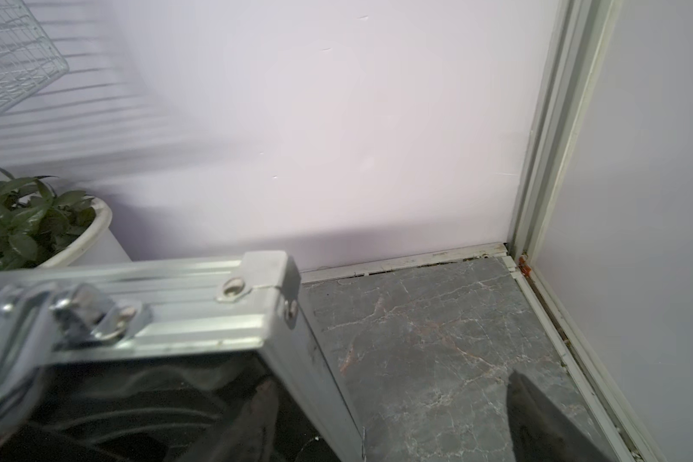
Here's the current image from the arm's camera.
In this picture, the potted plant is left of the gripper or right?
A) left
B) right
A) left
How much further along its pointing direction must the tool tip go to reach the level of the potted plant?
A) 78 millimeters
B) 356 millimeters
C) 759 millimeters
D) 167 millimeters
D) 167 millimeters
